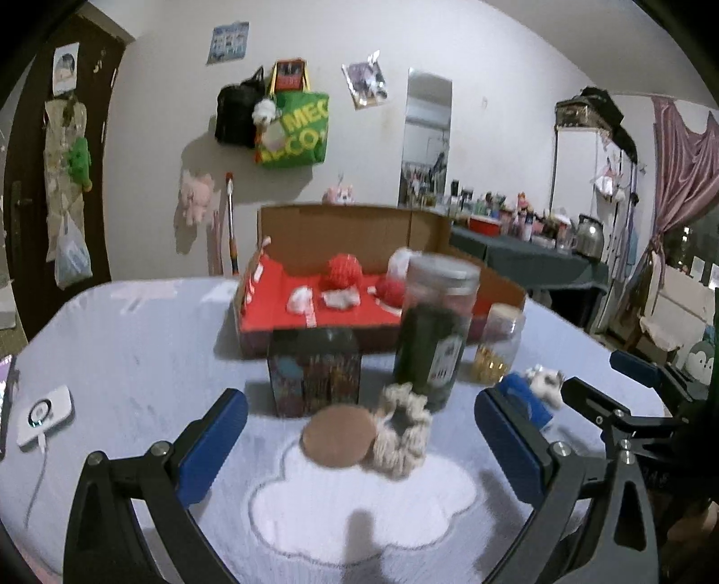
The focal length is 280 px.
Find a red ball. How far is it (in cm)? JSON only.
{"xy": [345, 270], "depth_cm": 42.5}
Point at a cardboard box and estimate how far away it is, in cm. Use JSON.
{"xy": [308, 234], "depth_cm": 47.6}
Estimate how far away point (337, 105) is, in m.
1.128
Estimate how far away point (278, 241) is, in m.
0.467
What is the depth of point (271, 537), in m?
0.114
